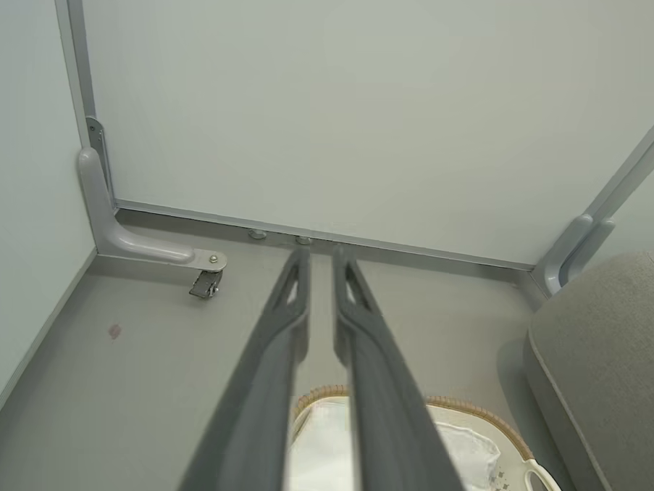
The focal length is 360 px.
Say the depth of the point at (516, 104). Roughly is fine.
~60 centimetres

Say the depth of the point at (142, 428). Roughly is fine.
~46 centimetres

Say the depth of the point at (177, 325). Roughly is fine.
~59 centimetres

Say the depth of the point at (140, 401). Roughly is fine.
~49 centimetres

